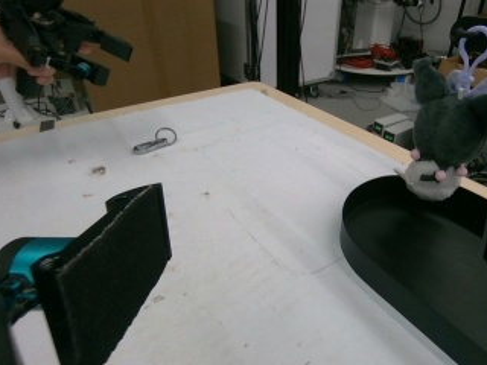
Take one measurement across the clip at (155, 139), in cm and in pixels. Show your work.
Actual size ≈ 7.2 cm
Endpoints: (133, 148), (176, 132)
Size in the image = √((176 - 133)² + (148 - 132)²) = 46 px
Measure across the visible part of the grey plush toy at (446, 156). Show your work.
Actual size ≈ 10.2 cm
Endpoints: (435, 200), (465, 90)
Size in the image = √((465 - 435)² + (200 - 90)²) = 114 px
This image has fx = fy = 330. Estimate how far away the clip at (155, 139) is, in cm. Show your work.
Depth = focal length · actual size / size in the image = 330 · 7.2 / 46 = 51.7 cm
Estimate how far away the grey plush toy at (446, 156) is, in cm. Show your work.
Depth = focal length · actual size / size in the image = 330 · 10.2 / 114 = 29.5 cm
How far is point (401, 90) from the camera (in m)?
2.647
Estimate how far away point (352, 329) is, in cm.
24.6
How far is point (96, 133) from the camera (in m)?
0.516
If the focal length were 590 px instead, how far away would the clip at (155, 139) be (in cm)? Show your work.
Depth = focal length · actual size / size in the image = 590 · 7.2 / 46 = 92.3 cm
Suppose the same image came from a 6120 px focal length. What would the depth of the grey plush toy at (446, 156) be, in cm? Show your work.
Depth = focal length · actual size / size in the image = 6120 · 10.2 / 114 = 547.6 cm
